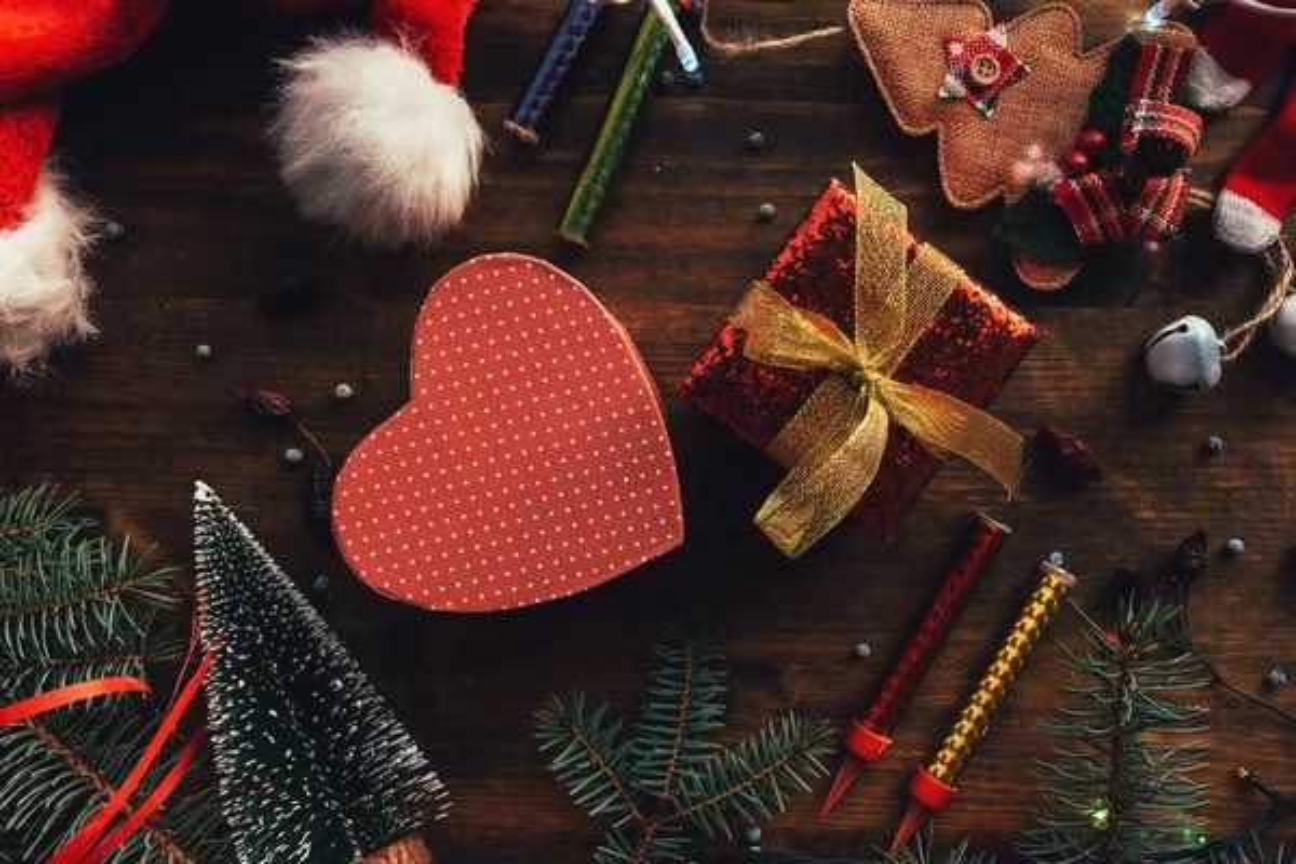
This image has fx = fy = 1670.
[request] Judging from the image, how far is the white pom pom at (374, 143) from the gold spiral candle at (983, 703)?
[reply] 0.235 m
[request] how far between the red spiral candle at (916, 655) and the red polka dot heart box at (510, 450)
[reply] 0.134 m
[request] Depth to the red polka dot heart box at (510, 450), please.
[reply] 0.454 m
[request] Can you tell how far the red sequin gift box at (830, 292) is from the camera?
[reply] 0.446 m
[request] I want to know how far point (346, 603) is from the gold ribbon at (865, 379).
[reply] 0.167 m
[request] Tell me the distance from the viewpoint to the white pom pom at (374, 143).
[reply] 0.454 m
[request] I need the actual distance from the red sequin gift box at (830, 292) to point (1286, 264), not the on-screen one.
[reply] 0.145 m
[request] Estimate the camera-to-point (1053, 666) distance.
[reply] 0.497 m
